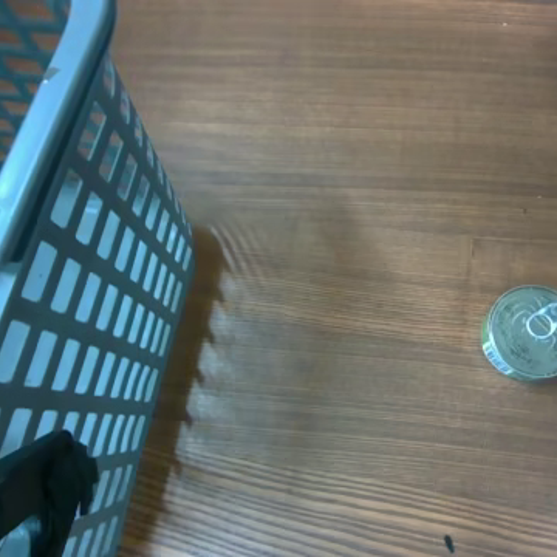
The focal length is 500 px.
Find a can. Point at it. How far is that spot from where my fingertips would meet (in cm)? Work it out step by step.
Where the fingertips would meet: pixel (329, 457), depth ≈ 9.5 cm
Can: pixel (531, 325), depth ≈ 40.3 cm
Ahead = object depth - fingertip depth = 40.3 - 9.5 = 30.8 cm
Right of the fingertips ≈ 15.9 cm
Down from the fingertips ≈ 0.3 cm
Distance = √(ahead² + right² + down²) = √(30.8² + 15.9² + 0.3²) = 34.7 cm
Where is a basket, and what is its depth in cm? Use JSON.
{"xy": [13, 300], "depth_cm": 18.3}
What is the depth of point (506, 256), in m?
0.454
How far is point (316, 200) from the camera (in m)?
0.484
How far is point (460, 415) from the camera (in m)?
0.415
